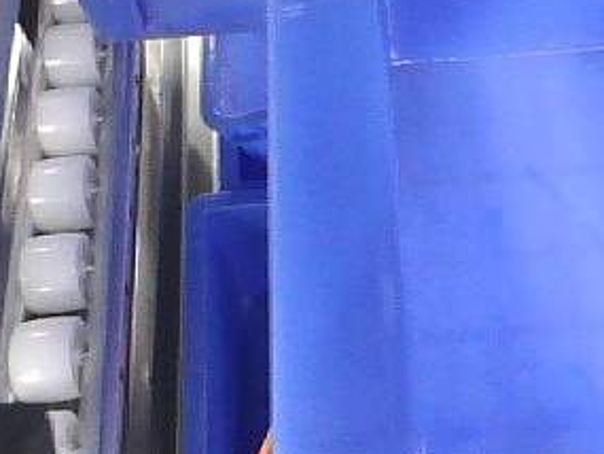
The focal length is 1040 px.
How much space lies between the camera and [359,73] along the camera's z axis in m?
0.175

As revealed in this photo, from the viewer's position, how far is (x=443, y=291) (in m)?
0.347

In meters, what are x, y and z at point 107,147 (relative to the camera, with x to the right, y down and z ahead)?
(-0.087, -0.036, 0.478)

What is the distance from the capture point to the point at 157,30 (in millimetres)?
463

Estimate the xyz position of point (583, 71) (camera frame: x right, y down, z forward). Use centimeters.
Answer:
(10.5, -5.8, 38.6)

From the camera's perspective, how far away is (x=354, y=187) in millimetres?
165

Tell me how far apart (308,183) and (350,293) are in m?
0.020

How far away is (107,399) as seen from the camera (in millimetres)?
414

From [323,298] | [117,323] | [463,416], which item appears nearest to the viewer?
[323,298]

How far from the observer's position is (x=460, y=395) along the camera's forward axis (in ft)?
1.084

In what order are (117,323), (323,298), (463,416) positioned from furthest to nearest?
(117,323) → (463,416) → (323,298)

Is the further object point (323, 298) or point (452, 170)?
point (452, 170)

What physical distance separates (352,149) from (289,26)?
2.5 centimetres

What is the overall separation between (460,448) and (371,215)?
0.588 ft

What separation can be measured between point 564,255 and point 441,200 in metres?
0.046

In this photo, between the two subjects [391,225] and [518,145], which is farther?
[518,145]

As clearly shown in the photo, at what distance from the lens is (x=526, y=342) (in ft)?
1.105

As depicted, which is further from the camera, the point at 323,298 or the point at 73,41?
the point at 73,41

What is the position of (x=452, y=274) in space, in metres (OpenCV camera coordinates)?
(0.050, 0.016, 0.350)

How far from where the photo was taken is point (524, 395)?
0.329 m

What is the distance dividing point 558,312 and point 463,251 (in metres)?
0.038

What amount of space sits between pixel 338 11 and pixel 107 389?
27.0 cm

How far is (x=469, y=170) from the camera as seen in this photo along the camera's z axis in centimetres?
37.0
